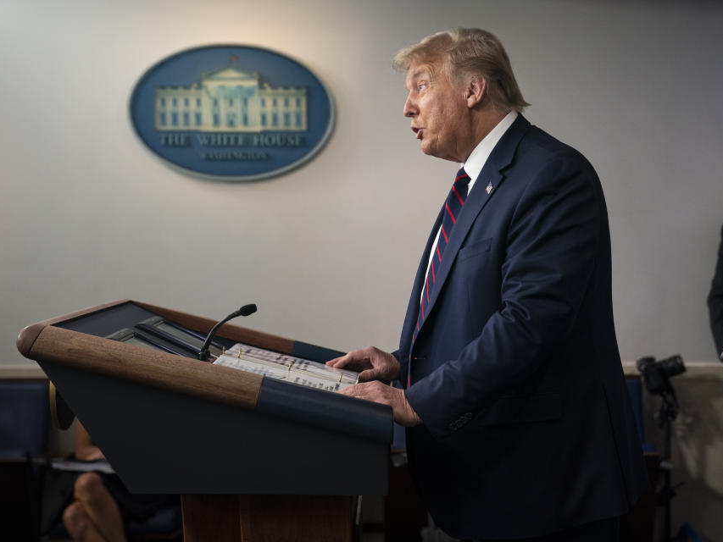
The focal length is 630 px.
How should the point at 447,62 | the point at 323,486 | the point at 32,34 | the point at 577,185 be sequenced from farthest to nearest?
the point at 32,34
the point at 447,62
the point at 577,185
the point at 323,486

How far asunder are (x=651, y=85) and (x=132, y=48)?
8.59 ft

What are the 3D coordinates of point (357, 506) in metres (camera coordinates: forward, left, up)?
(1.52, 0.01, -0.57)

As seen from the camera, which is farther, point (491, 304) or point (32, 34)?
point (32, 34)

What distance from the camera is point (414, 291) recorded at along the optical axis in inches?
60.3

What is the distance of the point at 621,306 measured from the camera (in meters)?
3.26

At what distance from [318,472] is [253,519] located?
18 centimetres

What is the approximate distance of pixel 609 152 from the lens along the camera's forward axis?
10.5ft

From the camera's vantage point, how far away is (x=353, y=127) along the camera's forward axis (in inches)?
123

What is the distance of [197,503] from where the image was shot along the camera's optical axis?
1.18m

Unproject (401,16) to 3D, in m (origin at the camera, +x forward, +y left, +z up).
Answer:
(3.12, -0.20, 1.27)

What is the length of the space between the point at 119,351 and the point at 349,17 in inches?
100

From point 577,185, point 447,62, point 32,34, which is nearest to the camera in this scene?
point 577,185

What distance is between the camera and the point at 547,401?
4.04 ft

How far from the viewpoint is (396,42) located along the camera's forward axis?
312 centimetres

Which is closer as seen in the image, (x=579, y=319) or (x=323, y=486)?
(x=323, y=486)

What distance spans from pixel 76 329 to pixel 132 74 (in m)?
2.29

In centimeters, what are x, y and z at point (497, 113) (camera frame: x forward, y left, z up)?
(144, -31, 36)

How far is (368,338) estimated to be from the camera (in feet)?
10.5

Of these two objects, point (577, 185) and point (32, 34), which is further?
point (32, 34)

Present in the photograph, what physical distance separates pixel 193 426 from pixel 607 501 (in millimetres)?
806

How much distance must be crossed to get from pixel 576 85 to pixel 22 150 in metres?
2.79

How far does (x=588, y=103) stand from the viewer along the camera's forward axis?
319cm
